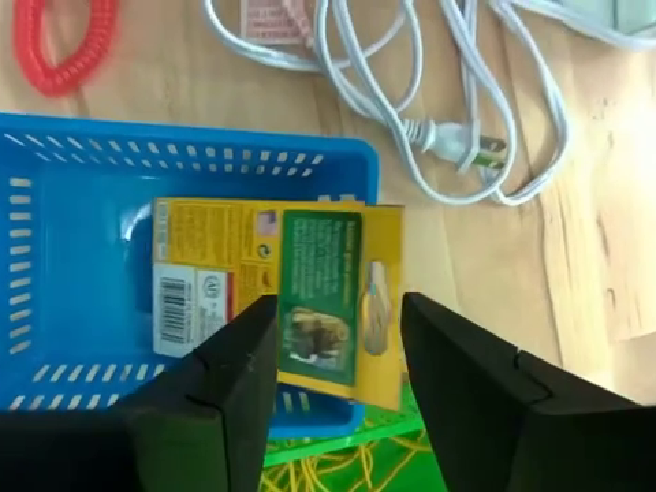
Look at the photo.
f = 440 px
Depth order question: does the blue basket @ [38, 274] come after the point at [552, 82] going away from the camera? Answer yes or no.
No
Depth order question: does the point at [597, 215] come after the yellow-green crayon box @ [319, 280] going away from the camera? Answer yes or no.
Yes
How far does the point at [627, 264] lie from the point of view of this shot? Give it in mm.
About 262mm from the camera.
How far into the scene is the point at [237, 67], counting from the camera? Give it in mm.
It's roughly 207mm from the lens.
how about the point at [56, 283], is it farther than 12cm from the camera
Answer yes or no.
Yes
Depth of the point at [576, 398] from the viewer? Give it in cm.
Somewhere near 6.2cm.
